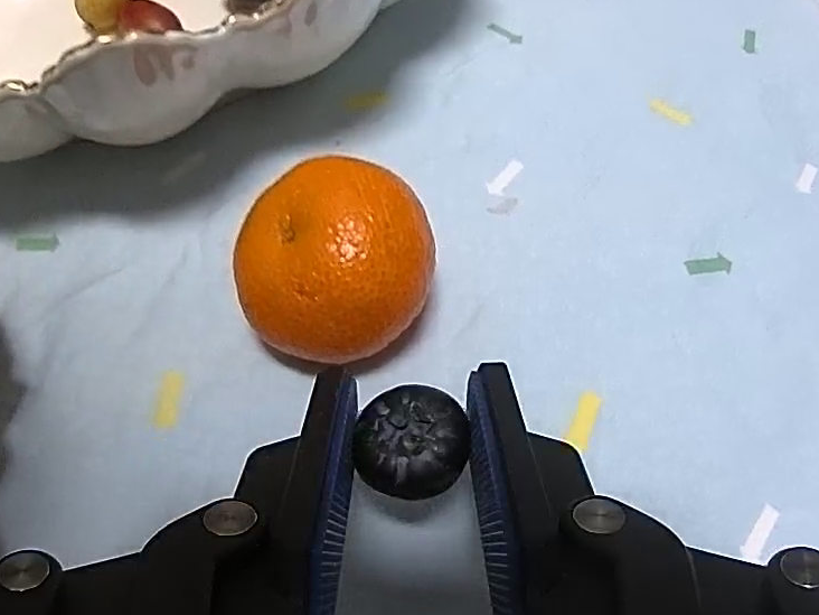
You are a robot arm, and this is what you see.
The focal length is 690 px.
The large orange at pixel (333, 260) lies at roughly 0.139 m from the camera.
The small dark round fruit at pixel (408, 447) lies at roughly 0.116 m from the camera.
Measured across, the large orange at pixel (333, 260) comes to 0.043 m.
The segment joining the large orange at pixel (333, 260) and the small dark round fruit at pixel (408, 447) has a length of 0.042 m.
